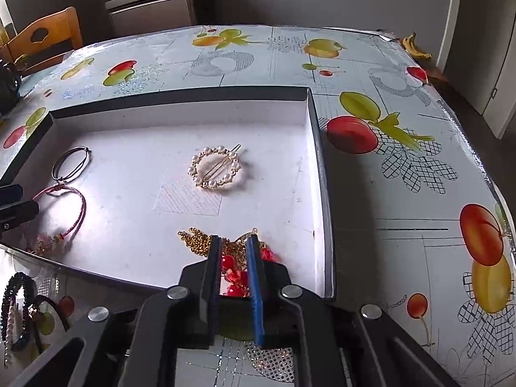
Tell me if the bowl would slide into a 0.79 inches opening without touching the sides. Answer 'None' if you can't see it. None
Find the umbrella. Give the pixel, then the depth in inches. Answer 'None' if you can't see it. None
Find the pearl hair clip. Give the pixel, then the depth in inches. Answer 'None' if you can't see it. x=216, y=168, 7.8 inches
